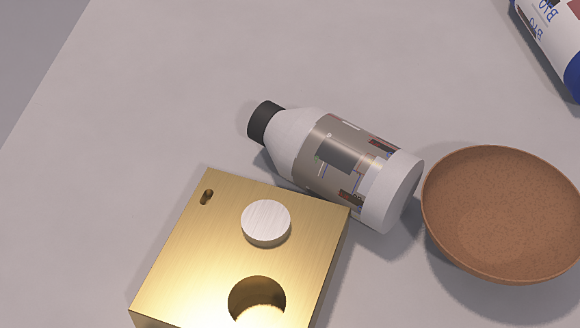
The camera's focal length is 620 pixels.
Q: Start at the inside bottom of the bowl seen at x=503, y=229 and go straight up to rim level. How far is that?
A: about 3.1 cm
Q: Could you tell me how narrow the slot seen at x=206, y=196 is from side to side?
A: about 0.6 cm
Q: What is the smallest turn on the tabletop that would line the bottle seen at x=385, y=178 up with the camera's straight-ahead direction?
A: about 54°
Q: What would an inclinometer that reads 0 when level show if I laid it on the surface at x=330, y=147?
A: about 24°
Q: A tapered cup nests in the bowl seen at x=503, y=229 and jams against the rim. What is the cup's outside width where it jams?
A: about 9.9 cm
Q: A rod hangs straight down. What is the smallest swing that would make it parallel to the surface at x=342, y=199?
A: about 9°
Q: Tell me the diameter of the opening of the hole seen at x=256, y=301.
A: about 3.3 cm
